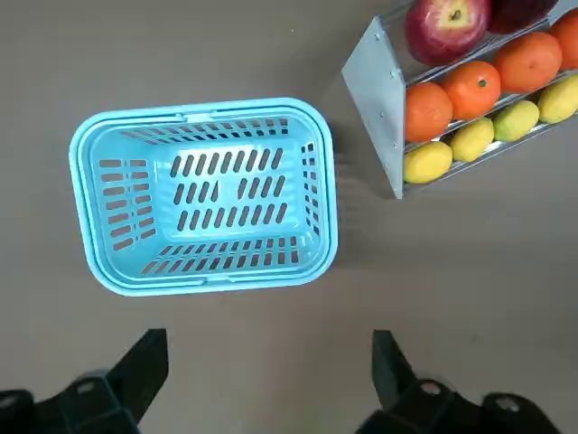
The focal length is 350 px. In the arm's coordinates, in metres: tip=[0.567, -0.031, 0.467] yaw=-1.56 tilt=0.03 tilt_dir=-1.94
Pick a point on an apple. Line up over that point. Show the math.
Apple: pixel (444, 29)
Where the gripper would land: (283, 214)
Offset right in the image ~ 0.156 m
Offset up in the image ~ 0.205 m
Image right, in the arm's axes = (cos(yaw), sin(yaw)) = (cos(-1.56), sin(-1.56)) = (0.011, -1.000)
Image up, in the arm's axes = (-sin(yaw), cos(yaw)) = (1.000, 0.011)
Move = offset right * image right + offset up * image up = 0.156 * (0.011, -1.000) + 0.205 * (1.000, 0.011) = (0.207, -0.154) m
Goal = tip + move = (0.567, -0.031) + (0.207, -0.154) = (0.774, -0.185) m
Length of the move = sqrt(0.207**2 + (-0.154)**2) = 0.258 m
Lined up before the move (within 0.02 m)? 0.258 >= 0.02, so no
